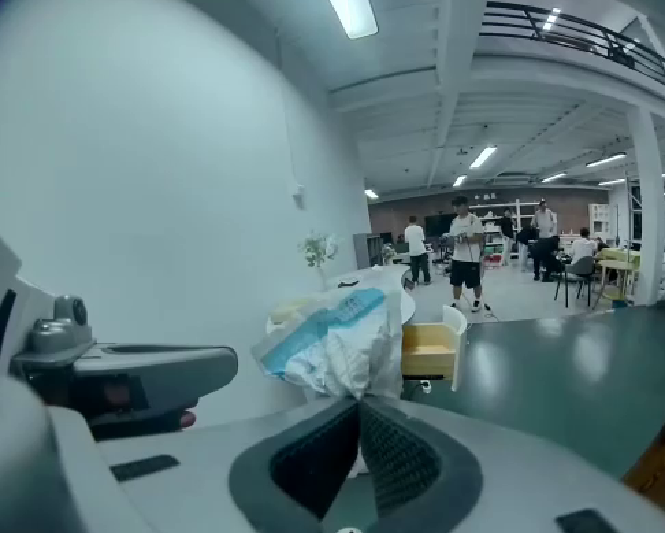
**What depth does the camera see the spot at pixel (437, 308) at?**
282.0 cm

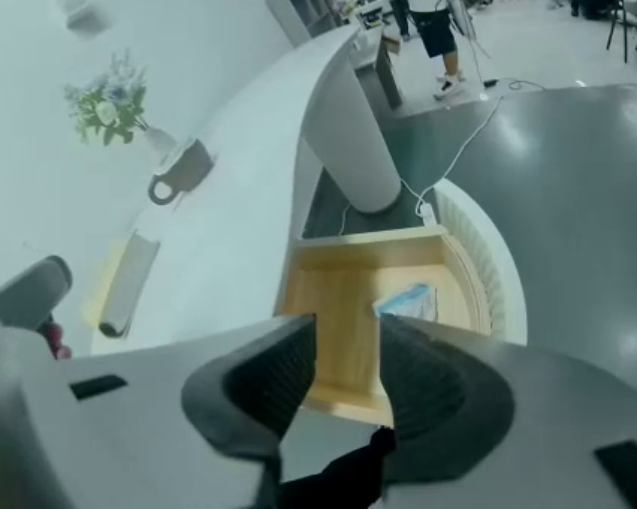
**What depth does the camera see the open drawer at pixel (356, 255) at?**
34.6 cm

